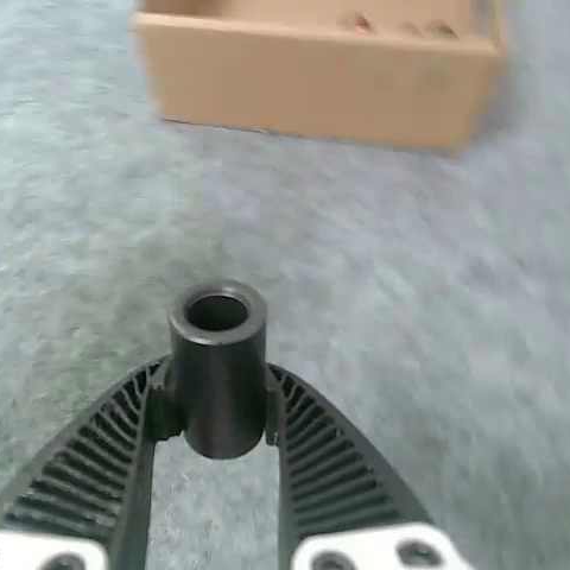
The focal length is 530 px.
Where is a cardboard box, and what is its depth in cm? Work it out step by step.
Pixel: (396, 71)
Edge pixels: (149, 74), (496, 74)
Span in the image = 496 - 149 = 347 px
Real span ≈ 18.7 cm
Distance from the camera = focal length · real span / span in the image = 530 · 18.7 / 347 = 28.6 cm
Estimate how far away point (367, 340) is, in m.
0.257
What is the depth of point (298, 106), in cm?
30.8
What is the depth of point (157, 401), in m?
0.108
